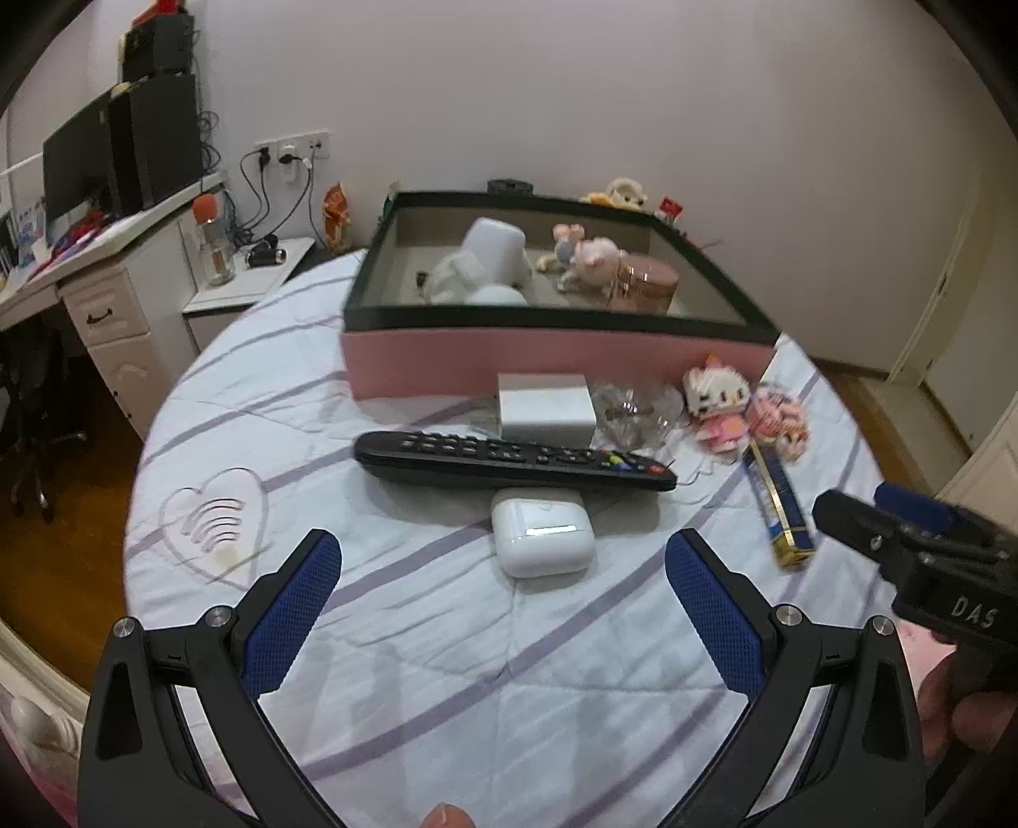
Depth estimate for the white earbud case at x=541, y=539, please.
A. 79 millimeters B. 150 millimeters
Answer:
B
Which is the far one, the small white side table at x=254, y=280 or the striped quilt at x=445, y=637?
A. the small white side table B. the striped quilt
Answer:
A
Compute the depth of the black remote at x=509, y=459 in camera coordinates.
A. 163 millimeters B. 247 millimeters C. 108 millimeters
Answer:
A
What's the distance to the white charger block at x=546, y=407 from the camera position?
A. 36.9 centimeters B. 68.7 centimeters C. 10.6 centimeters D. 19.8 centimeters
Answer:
D
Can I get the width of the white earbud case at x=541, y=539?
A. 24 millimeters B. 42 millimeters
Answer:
B
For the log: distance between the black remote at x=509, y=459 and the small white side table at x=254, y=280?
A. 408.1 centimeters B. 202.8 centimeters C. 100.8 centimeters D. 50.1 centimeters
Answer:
C
